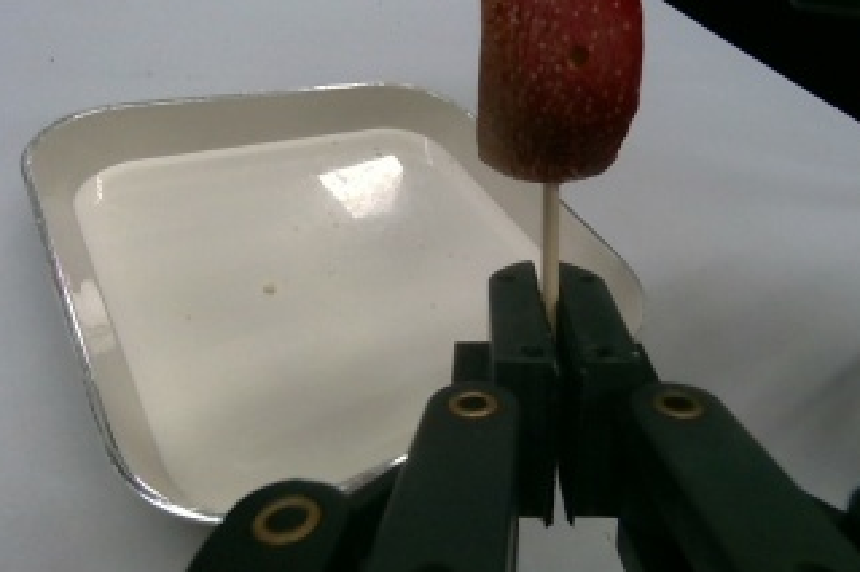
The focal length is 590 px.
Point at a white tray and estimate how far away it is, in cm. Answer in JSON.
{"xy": [280, 229], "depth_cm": 18.9}
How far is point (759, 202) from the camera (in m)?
0.290
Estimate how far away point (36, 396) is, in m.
0.134
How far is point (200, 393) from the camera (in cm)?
14.2
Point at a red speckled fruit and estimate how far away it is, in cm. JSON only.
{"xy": [563, 12], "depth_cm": 7.7}
